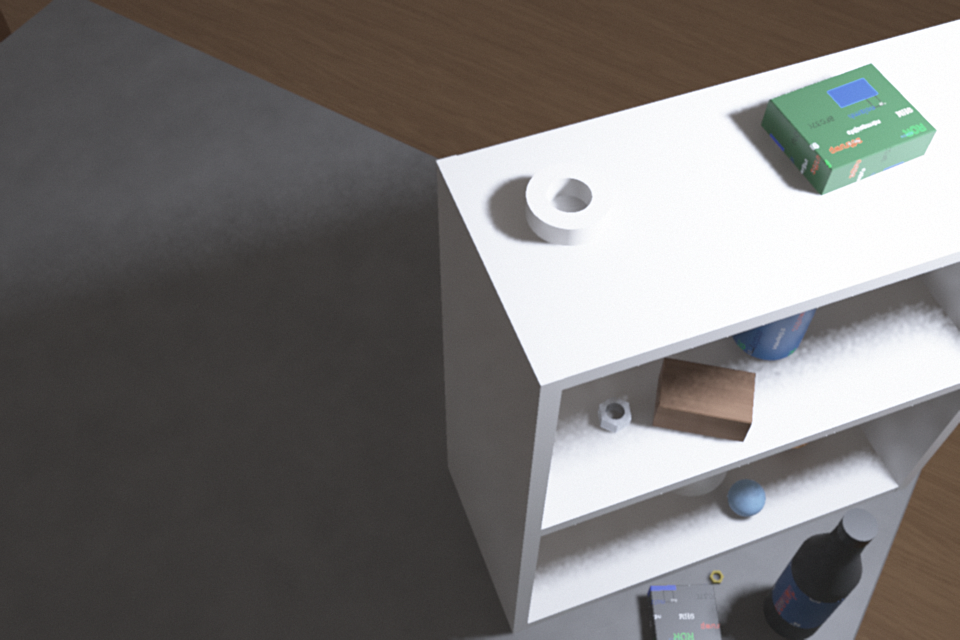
Determine the distance from point 899,477 to the ball near 746,497.
A) 128 mm
B) 184 mm
B
Determine the distance from the nut near 618,407 to the box near 847,128.
A) 310 mm
B) 165 mm
A
Determine the distance from point 909,454 to point 247,97.
A) 1688 mm
B) 2871 mm
C) 992 mm
C
Determine the distance from point 483,528 to point 32,43.
A) 1836 mm
B) 1039 mm
B
Determine the distance from point 344,95 to point 940,381.
A) 1791 mm
B) 4677 mm
C) 2894 mm
D) 7558 mm
A
